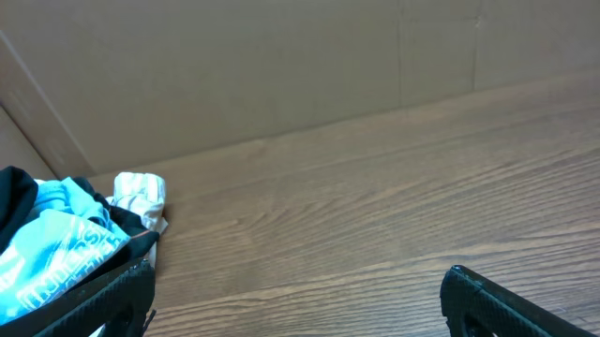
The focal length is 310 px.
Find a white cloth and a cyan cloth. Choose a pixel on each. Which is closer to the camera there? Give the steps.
White cloth: at (141, 187), depth ≈ 39.9 cm
Cyan cloth: at (69, 238), depth ≈ 25.2 cm
Comparison: 25.2 < 39.9
Closer: cyan cloth
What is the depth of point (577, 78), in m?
0.56
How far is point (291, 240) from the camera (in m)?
0.35
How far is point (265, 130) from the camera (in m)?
0.62
